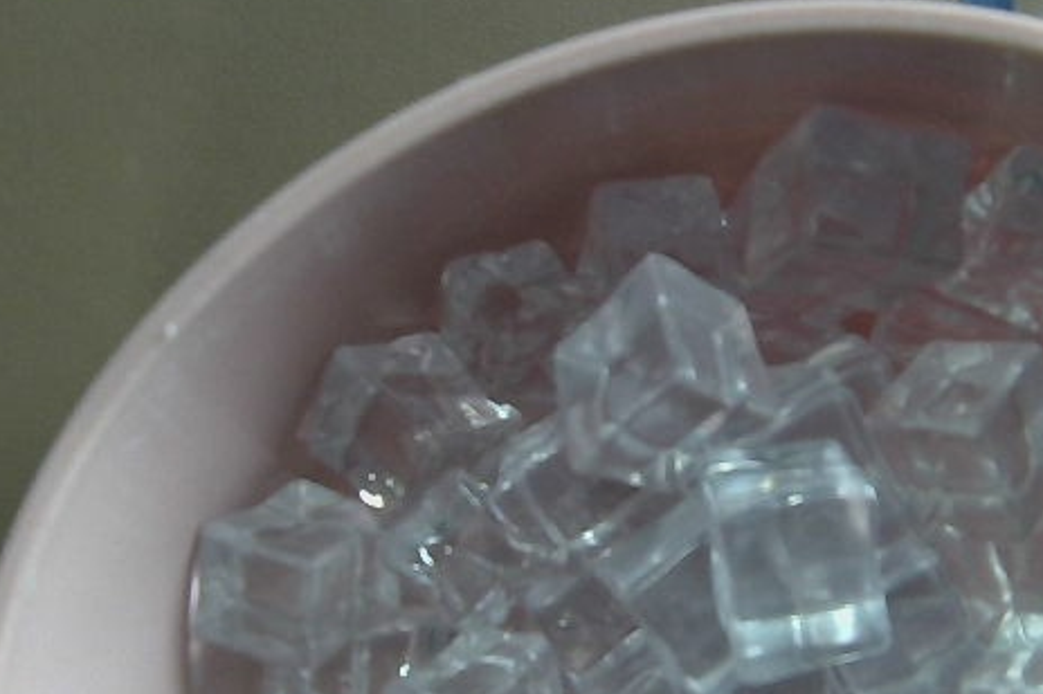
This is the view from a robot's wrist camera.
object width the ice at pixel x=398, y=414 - 25 millimeters
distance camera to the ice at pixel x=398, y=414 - 162 millimeters
